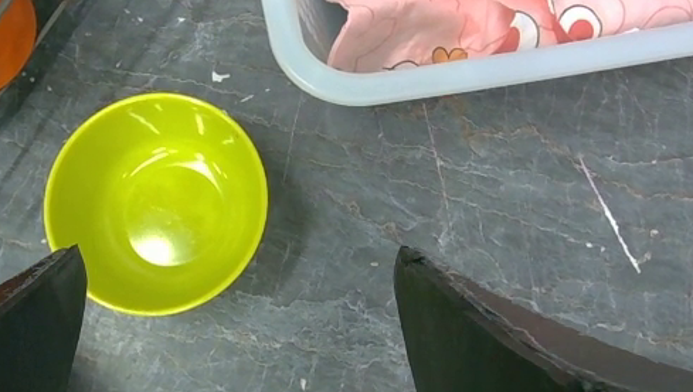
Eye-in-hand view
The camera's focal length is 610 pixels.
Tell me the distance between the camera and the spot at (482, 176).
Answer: 0.358 metres or so.
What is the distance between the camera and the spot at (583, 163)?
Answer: Roughly 0.363 metres.
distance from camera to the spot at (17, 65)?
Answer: Its depth is about 0.313 metres.
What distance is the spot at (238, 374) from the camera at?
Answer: 0.326 metres, roughly.
